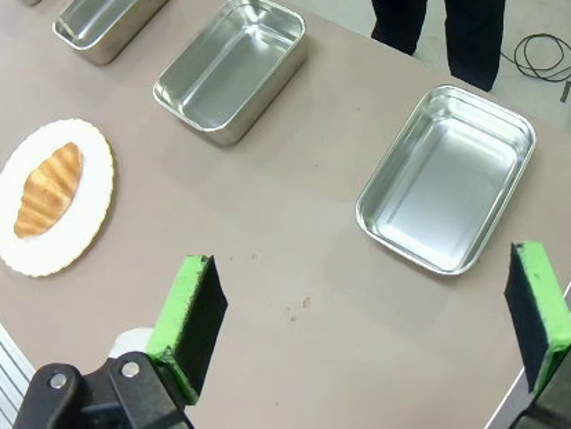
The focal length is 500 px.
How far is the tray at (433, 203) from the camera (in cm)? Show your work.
Physical span: about 13.4 cm
Opposite edges: (390, 149), (504, 208)
Span in pixels = sqrt((504 - 390)^2 + (208 - 149)^2) = 128 px
Depth = focal length * physical span / span in pixels = 500 * 13.4 / 128 = 52.3 cm
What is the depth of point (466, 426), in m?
0.420
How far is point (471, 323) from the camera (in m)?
0.463
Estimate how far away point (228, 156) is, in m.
0.581
